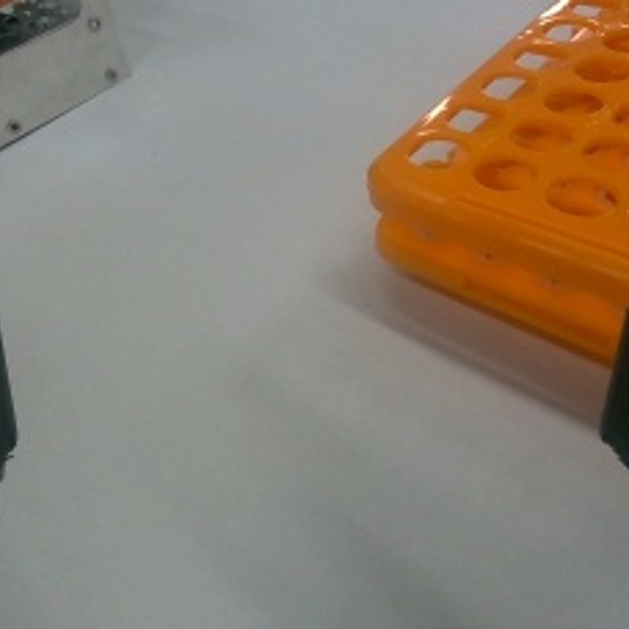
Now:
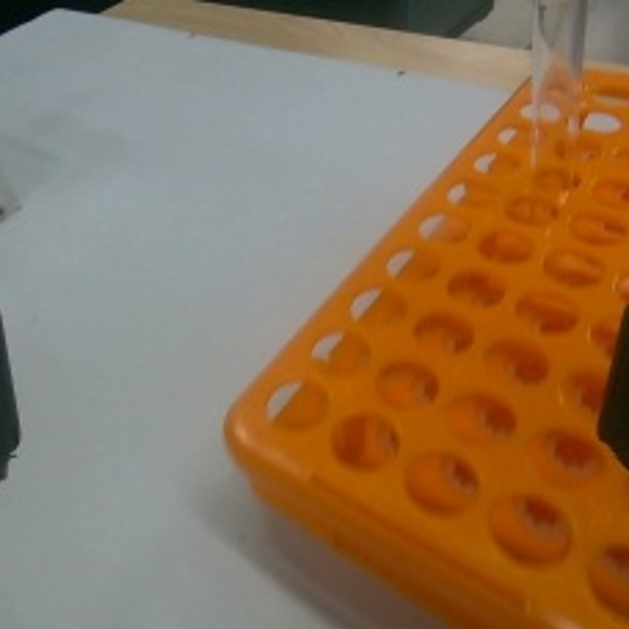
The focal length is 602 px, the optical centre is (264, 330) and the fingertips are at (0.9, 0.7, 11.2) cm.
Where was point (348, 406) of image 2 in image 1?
[487, 152]
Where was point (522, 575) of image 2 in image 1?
out of view
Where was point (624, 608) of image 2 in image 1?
out of view
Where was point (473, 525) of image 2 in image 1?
[614, 222]
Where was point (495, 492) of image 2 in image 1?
out of view
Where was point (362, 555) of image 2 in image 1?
[492, 288]
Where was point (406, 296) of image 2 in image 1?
[537, 80]
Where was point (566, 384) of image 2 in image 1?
out of view
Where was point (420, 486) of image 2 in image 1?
[561, 201]
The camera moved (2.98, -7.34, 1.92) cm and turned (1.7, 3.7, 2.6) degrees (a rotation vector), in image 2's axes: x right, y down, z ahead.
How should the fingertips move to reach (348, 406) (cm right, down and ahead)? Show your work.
Match in image 1: (487, 152)
Lens distortion: small
Without the rotation = (487, 152) rotated by (-1.7, -3.7, -2.6) degrees = (435, 166)
Parallax in y = 166 - 406 = -240 px
Pixels from centre = 166 - 330 = -164 px
Depth = (focal length · move down - pixels from centre · move ahead) / parallax = (602 · (-7.34) - (-164) · 1.92) / (-240) = (-4418.68 - (-314.88)) / (-240) = -4103.8 / (-240) = 17.1 cm
Right of the camera = (x - centre x) · depth / focal length = (348 - 264) · 17.1 / 602 = 2.4 cm
Down from the camera = (y - centre y) · depth / focal length = (406 - 330) · 17.1 / 602 = 2.2 cm
From the fingertips = (right, down, depth) - fingertips = (2.4, 2.2, 17.1) - (0.9, 0.7, 11.2) = (1.5, 1.5, 5.9) cm
Would the fingertips close on that exact spot? no
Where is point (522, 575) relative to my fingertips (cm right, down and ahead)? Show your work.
Match in image 1: out of view, so can't triangulate
Estimated depth ≈ 13.2 cm
Right of the camera = (x - centre x) · depth / focal length = (522 - 264) · 13.2 / 602 = 5.7 cm
Down from the camera = (y - centre y) · depth / focal length = (575 - 330) · 13.2 / 602 = 5.4 cm
From the fingertips = (right, down, depth) - fingertips = (5.7, 5.4, 13.2) - (0.9, 0.7, 11.2) = (4.8, 4.7, 2.0) cm
Would the fingertips close on that exact spot? no
